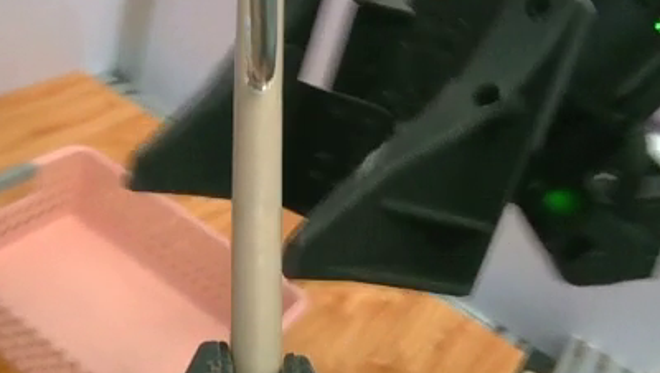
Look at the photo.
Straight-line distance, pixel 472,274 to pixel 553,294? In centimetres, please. 69.2 centimeters
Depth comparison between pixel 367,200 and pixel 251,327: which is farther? pixel 367,200
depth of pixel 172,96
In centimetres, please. 106.5 centimeters
